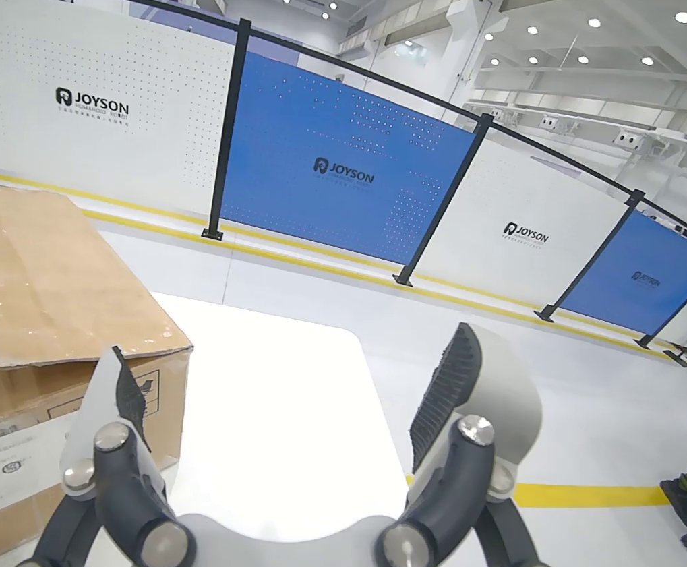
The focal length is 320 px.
The depth of the point at (553,224) is 2.52 metres.
Between the point at (215,475) and the point at (213,111), the distance is 1.94 metres.
The point at (451,506) lies at a distance from the point at (553,224) of about 2.90 metres.
Looking through the camera, the point at (300,147) is about 1.97 metres away.
The direct distance between the point at (262,64) and the point at (300,147) works out to 0.46 metres.
Along the camera's viewing axis, the point at (301,145) is 1.97 metres out.
